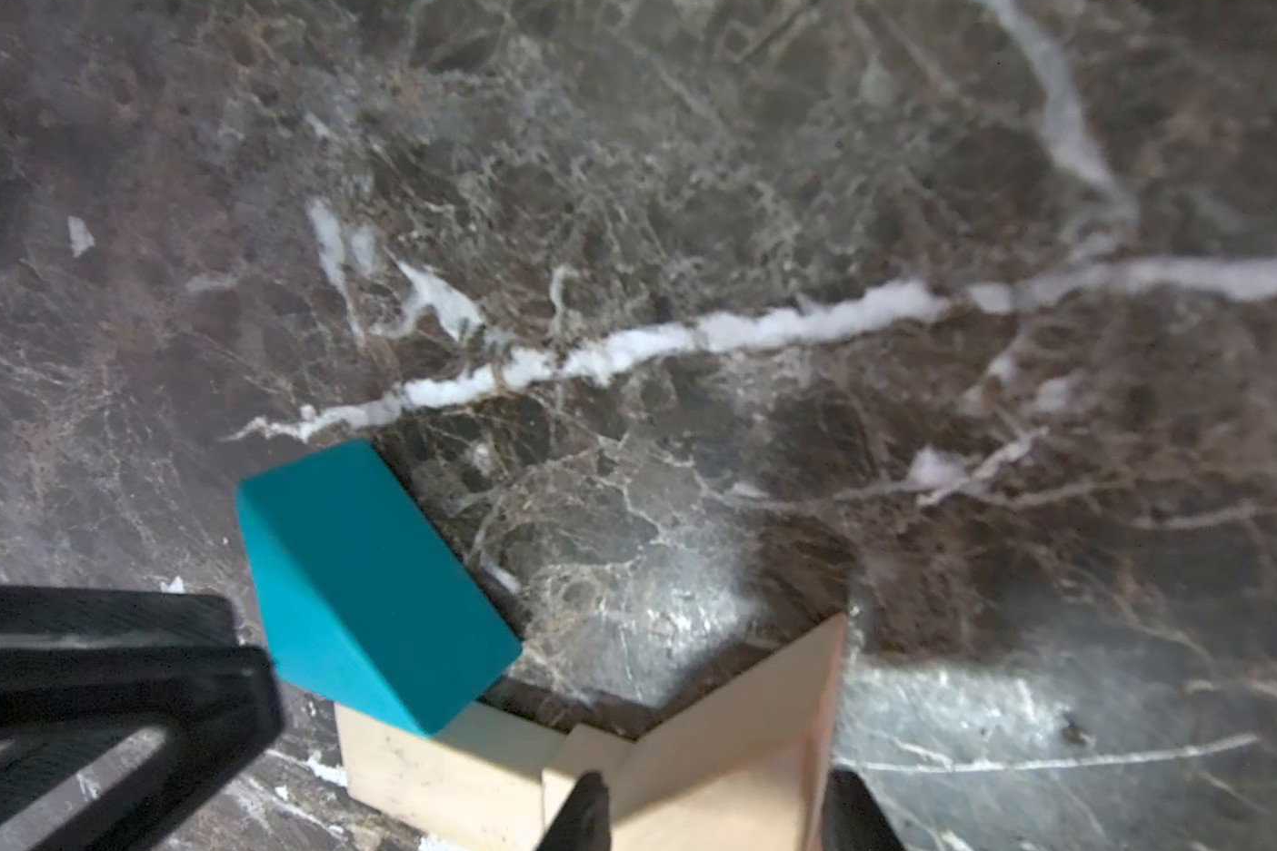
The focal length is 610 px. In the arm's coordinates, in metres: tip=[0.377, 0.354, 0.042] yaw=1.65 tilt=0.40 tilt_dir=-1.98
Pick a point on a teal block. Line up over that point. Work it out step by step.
Teal block: pixel (388, 635)
Spot straight below the gripper: (719, 802)
Gap right in the image ≈ -0.069 m
Gap up in the image ≈ 0.012 m
Image right, in the arm's axes = (cos(yaw), sin(yaw)) = (cos(1.65), sin(1.65)) = (-0.079, 0.997)
Image up, in the arm's axes = (-sin(yaw), cos(yaw)) = (-0.997, -0.079)
Move = gap right · image right + gap up · image up = -0.069 · (-0.079, 0.997) + 0.012 · (-0.997, -0.079) = (-0.007, -0.070) m
Goal = tip + move = (0.377, 0.354) + (-0.007, -0.070) = (0.370, 0.284) m
Length of the move = √((-0.007)² + (-0.070)²) = 0.070 m
Lined up before moving (within 0.02 m)? 0.070 ≥ 0.02, so no
